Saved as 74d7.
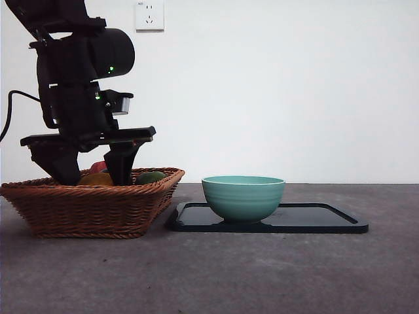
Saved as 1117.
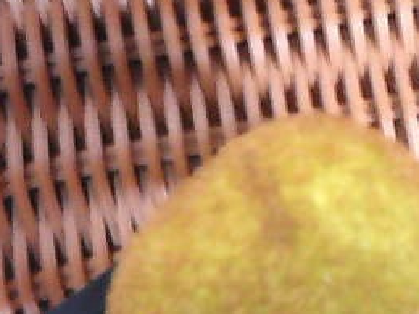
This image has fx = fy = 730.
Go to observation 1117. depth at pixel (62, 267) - 15.9 cm
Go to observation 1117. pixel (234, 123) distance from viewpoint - 15.0 cm
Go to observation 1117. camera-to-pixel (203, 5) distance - 15.0 cm
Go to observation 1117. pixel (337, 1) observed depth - 14.7 cm
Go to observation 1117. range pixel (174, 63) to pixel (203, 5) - 1.3 cm
